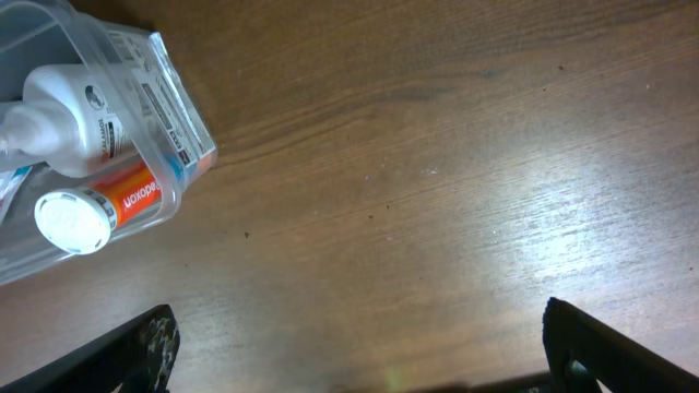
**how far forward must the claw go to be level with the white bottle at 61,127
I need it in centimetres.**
I'd say 11.3 cm.

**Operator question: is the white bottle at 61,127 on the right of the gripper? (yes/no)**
no

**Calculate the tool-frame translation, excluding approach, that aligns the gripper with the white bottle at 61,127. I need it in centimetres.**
Shift 15.3 cm left and 2.6 cm up.

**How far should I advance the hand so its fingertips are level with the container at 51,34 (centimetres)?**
Approximately 14.7 cm.

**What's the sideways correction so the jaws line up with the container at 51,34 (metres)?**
0.168 m left, approximately.

